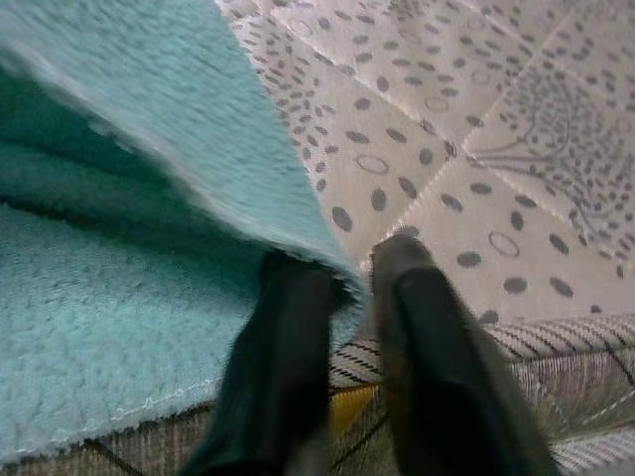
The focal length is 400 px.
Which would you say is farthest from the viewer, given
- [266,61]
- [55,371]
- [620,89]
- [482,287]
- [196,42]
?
[620,89]

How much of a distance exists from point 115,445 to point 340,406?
44mm

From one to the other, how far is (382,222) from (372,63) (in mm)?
80

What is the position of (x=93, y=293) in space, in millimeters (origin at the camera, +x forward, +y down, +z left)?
(82, 12, 47)

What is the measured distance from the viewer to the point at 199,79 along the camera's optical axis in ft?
0.295

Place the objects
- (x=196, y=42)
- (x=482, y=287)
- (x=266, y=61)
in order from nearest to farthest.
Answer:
(x=196, y=42) < (x=482, y=287) < (x=266, y=61)

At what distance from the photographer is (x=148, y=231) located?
0.295 ft

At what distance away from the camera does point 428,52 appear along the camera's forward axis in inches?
7.22

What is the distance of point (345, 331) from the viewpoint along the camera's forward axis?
0.301 feet

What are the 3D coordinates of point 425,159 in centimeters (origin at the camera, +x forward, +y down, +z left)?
(14.5, -2.7, -3.8)

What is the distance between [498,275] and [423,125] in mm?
65

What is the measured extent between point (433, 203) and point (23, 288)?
114mm

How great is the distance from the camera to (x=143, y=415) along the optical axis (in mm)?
73

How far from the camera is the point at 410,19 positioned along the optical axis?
193 millimetres

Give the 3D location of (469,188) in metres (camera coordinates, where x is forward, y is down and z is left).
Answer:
(0.144, -0.016, -0.054)

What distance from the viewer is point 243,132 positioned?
9.7 centimetres

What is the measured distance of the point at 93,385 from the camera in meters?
0.073

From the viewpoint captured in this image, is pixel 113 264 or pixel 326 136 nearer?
pixel 113 264

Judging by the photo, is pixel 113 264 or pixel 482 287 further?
pixel 482 287

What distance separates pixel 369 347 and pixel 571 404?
86mm

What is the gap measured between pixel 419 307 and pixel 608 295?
0.107 m

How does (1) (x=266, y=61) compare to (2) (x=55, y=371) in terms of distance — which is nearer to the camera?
(2) (x=55, y=371)

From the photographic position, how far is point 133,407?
0.073 m
